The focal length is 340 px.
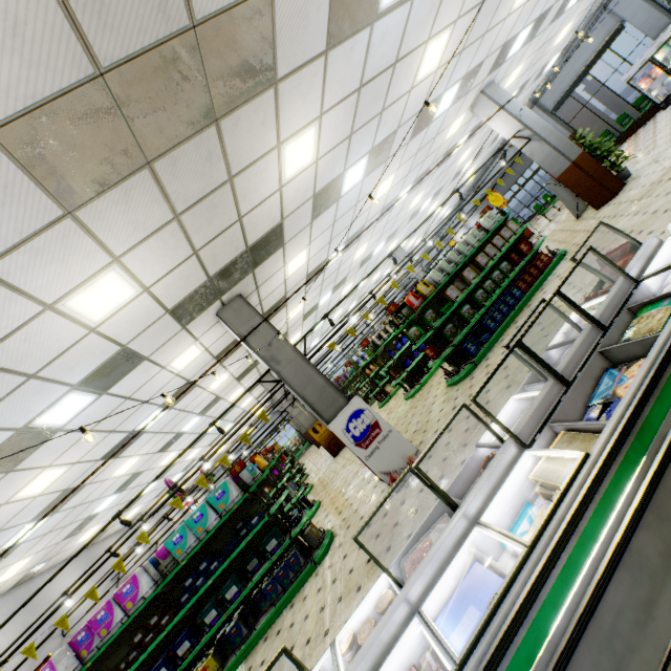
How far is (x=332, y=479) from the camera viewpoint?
11.6 m

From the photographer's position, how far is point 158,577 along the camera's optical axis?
20.8 ft

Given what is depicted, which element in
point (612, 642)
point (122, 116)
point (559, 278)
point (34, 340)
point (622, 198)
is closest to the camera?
point (612, 642)

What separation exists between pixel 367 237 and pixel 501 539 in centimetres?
1152

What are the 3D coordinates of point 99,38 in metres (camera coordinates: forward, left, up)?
(2.43, 1.71, 2.15)

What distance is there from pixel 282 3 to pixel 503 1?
6575 mm

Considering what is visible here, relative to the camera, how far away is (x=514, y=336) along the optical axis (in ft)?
8.88

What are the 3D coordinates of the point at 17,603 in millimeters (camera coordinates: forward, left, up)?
(9922, 9410, -7922)

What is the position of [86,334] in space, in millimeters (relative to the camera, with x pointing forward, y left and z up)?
(4574, 3395, 7)

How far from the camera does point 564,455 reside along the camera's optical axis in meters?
1.96

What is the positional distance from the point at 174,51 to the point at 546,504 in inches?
172

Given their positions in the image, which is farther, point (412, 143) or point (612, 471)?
point (412, 143)

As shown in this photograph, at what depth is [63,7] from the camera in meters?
2.18

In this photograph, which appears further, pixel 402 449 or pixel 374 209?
pixel 374 209

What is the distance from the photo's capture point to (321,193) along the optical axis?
6914 mm

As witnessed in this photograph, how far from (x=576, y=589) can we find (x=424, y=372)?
406 inches

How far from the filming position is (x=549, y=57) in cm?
1393

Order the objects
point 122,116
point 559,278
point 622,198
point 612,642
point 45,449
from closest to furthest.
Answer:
point 612,642
point 122,116
point 45,449
point 559,278
point 622,198

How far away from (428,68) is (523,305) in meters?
5.68

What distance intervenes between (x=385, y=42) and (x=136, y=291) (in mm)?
5142

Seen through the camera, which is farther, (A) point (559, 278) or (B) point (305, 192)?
(A) point (559, 278)

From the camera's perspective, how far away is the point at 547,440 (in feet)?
7.59

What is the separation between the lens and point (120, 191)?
342 centimetres
